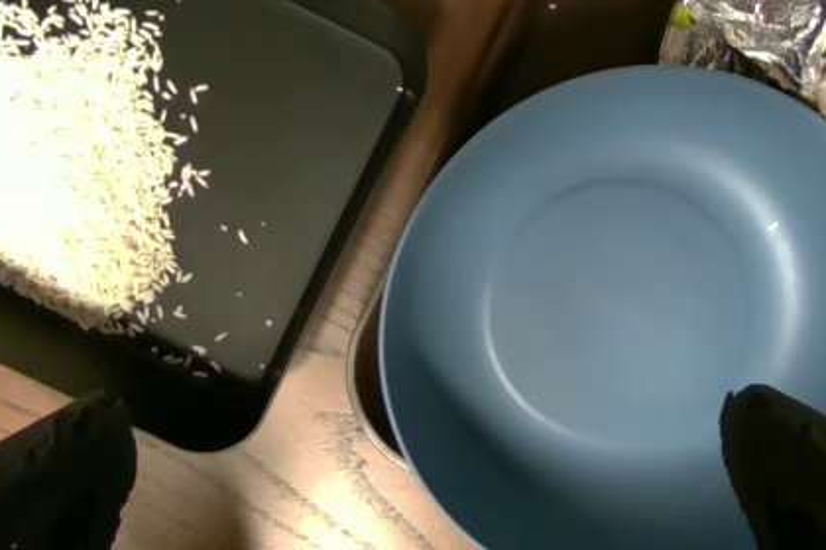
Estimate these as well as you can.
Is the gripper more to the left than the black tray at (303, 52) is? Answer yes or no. no
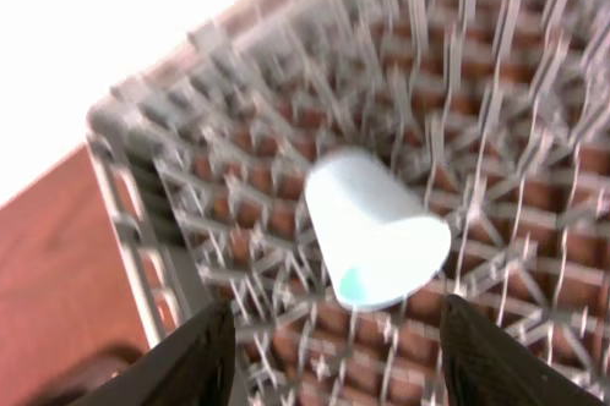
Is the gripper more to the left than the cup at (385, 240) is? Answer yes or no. yes
